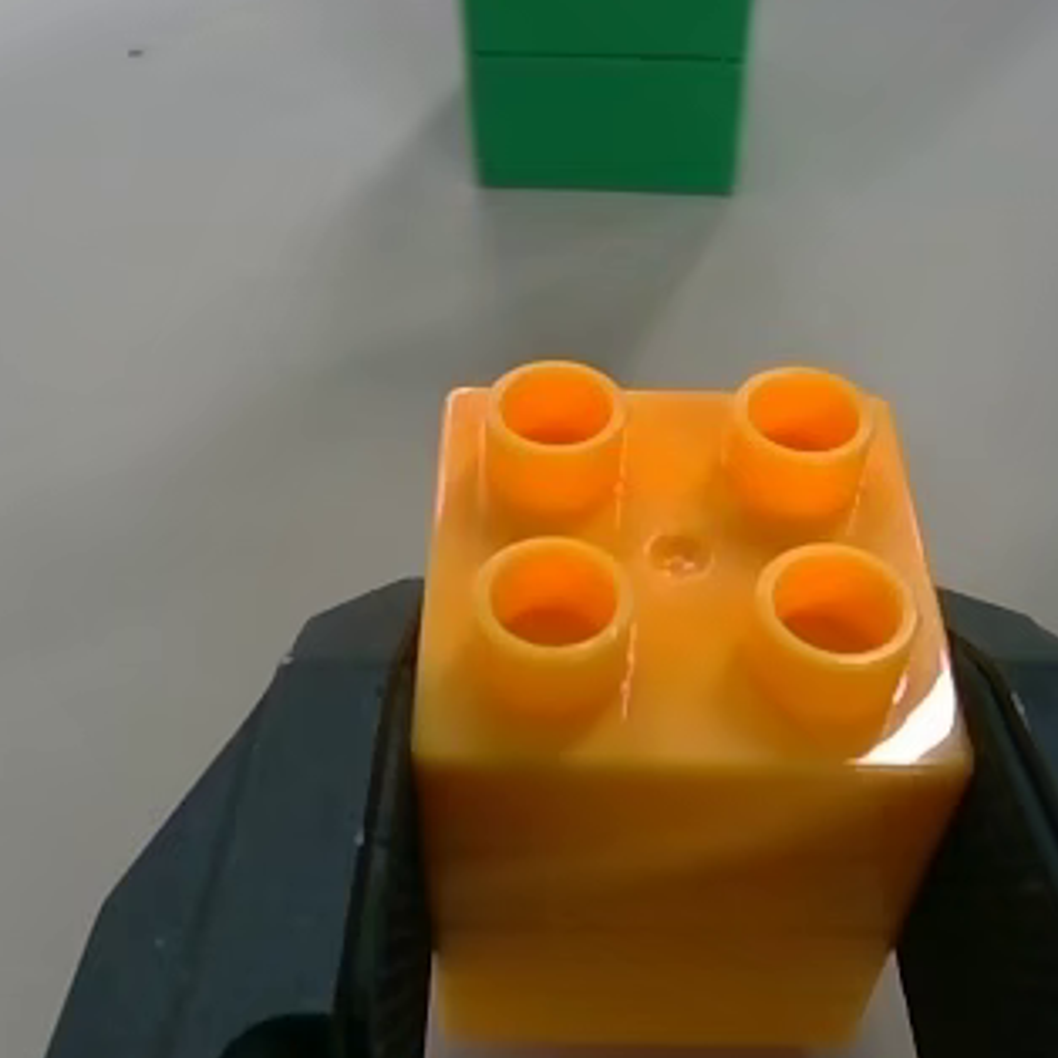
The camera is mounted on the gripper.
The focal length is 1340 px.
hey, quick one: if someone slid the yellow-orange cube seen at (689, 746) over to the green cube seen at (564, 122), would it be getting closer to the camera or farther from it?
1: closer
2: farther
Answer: 2: farther
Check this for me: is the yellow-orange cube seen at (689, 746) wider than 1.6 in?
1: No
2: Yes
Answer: 1: No
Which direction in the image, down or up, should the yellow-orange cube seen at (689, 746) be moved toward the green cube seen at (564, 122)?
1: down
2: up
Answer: 2: up
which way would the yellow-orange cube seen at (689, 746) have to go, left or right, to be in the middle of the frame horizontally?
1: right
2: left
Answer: 2: left
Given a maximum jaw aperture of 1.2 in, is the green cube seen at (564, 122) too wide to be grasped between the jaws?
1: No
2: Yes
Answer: 1: No
